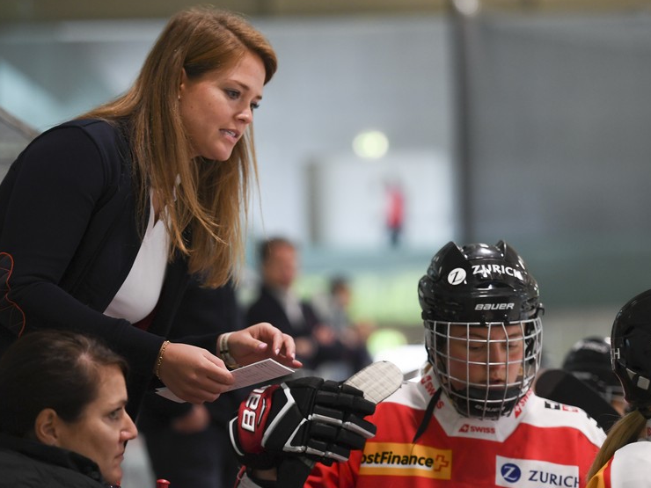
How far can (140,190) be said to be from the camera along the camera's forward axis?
418 cm

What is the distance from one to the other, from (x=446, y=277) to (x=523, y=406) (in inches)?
13.2

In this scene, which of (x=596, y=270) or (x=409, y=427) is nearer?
(x=409, y=427)

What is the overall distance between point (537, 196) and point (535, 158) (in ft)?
0.93

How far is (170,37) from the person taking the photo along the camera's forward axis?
4.39 metres

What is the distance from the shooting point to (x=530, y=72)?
50.0 ft

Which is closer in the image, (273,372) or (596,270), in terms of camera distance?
(273,372)

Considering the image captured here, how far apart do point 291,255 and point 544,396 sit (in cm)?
672

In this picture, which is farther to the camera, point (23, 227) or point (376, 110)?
point (376, 110)

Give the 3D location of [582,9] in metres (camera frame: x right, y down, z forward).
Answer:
(2.98, -2.72, 23.30)

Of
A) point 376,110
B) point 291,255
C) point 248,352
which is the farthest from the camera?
point 376,110

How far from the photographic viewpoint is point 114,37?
22.5 metres

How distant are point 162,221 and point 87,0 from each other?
19564mm

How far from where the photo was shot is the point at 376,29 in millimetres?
23480

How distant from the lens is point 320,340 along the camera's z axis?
525 inches

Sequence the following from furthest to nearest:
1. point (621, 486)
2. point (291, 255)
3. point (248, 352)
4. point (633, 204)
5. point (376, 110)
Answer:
1. point (376, 110)
2. point (633, 204)
3. point (291, 255)
4. point (248, 352)
5. point (621, 486)

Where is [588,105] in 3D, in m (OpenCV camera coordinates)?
(1.98, -1.05, 15.15)

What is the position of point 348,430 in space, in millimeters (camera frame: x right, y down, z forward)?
(43, 348, 3756)

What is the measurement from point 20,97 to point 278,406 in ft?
35.4

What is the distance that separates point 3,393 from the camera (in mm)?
3511

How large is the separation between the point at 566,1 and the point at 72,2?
5.77 metres

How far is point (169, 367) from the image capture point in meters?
3.81

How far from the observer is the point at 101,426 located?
3.54 m
